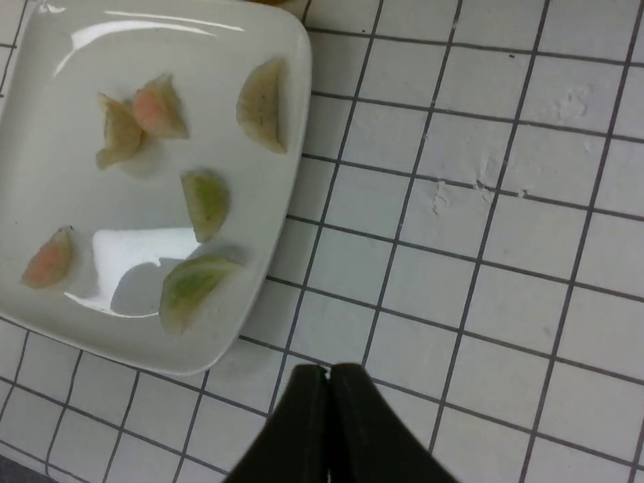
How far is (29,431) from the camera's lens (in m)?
0.413

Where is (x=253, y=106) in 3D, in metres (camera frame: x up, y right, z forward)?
(0.081, -0.041, 0.367)

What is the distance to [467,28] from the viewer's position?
35.8 cm

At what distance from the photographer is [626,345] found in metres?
0.307

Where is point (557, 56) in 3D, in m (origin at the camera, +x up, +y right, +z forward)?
(0.101, 0.128, 0.339)

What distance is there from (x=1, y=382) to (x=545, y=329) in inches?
14.40

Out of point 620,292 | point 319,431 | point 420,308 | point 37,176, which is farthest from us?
point 37,176

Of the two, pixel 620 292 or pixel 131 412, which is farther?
pixel 131 412

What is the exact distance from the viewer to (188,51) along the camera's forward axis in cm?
41.5

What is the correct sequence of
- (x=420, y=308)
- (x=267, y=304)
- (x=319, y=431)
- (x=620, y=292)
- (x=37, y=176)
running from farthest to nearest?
(x=37, y=176) > (x=267, y=304) > (x=420, y=308) > (x=620, y=292) > (x=319, y=431)

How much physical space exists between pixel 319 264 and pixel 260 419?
9.9 centimetres

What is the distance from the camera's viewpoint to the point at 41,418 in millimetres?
412

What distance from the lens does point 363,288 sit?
0.355m

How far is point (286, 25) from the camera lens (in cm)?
37.4

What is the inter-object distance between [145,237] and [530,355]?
25.0cm

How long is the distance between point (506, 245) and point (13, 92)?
372mm

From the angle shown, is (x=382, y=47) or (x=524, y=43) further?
(x=382, y=47)

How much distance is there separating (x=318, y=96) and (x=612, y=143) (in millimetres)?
169

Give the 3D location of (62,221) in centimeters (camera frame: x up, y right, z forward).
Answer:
(1.4, -18.5, 42.9)

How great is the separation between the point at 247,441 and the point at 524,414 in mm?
159

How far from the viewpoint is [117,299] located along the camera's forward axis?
40.5 cm

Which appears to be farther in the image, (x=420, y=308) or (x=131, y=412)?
(x=131, y=412)

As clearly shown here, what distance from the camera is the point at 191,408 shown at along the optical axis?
1.240ft
